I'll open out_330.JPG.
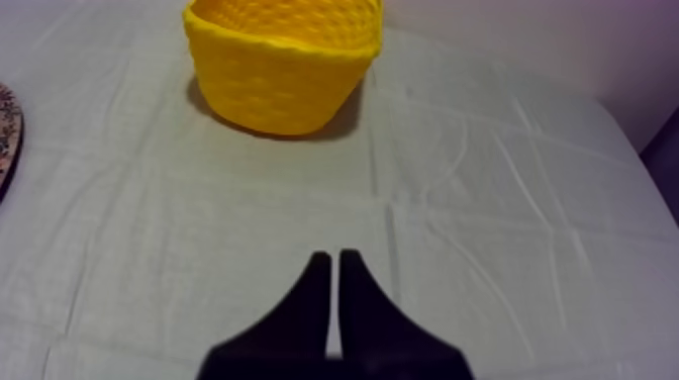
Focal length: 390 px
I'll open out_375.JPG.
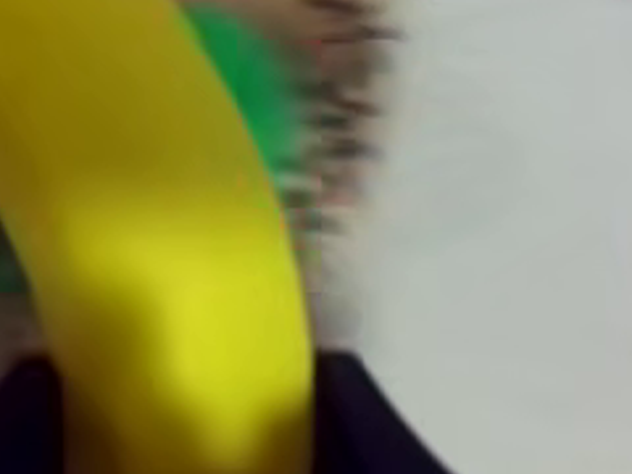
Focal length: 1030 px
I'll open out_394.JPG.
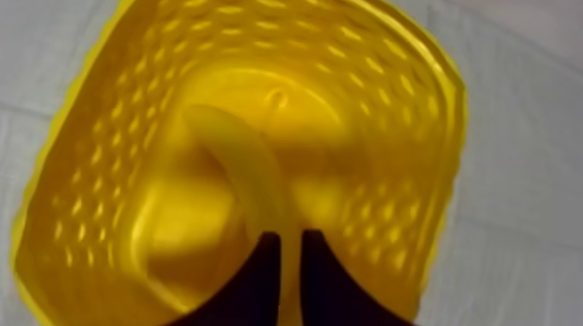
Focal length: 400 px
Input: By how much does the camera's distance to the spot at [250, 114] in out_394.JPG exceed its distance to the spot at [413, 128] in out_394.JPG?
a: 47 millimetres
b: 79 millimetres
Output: a
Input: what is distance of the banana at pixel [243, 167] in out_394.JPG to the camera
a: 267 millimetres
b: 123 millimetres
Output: a
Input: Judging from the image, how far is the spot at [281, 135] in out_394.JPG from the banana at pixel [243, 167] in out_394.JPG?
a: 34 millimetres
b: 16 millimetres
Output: a
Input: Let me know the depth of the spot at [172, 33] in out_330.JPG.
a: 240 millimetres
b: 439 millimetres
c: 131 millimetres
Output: b
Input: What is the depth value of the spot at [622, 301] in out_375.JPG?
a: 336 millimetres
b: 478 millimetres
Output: a
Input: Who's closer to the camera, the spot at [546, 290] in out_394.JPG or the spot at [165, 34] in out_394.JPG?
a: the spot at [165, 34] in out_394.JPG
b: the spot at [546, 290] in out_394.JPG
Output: a
